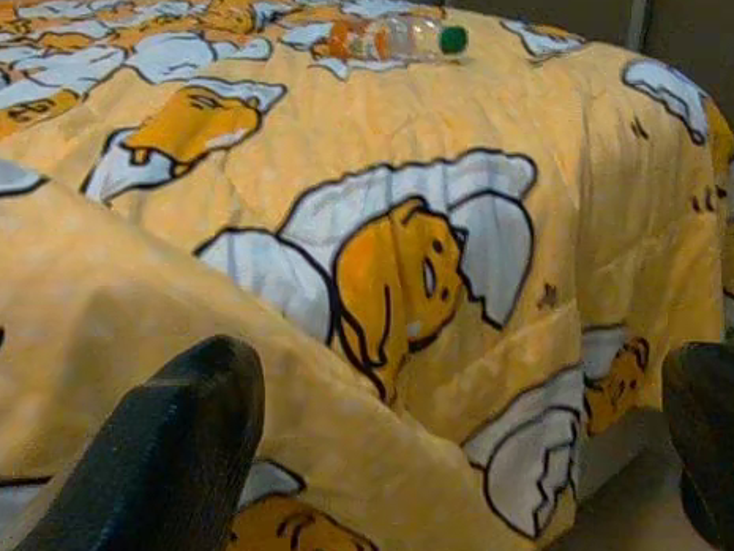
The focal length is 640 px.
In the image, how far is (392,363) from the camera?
474 millimetres

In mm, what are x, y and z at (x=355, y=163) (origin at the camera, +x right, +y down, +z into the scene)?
(-9, -90, 528)

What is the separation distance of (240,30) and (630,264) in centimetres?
61.6

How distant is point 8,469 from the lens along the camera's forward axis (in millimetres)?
369

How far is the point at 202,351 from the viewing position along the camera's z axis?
97 mm

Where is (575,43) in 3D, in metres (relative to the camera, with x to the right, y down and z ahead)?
(0.249, -0.277, 0.764)

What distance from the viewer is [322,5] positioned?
102.6cm

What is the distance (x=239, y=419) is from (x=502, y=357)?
1.570ft

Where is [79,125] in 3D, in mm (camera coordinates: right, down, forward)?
(-262, -137, 617)

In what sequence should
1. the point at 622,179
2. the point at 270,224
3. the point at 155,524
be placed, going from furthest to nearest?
the point at 622,179, the point at 270,224, the point at 155,524

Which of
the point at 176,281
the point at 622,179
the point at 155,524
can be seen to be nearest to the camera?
the point at 155,524

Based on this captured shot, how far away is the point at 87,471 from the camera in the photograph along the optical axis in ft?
0.218

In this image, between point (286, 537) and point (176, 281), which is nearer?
point (176, 281)

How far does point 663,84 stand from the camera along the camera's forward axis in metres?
0.681

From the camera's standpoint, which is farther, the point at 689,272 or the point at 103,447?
the point at 689,272

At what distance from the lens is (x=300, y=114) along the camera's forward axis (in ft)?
1.990

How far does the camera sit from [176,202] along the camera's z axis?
47.9 cm

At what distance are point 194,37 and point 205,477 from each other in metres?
0.902

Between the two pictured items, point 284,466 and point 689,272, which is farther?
point 689,272

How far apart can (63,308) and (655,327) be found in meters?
0.602

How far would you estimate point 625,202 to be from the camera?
24.18 inches

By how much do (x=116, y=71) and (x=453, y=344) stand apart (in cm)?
52.4

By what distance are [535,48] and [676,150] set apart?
21.0 centimetres
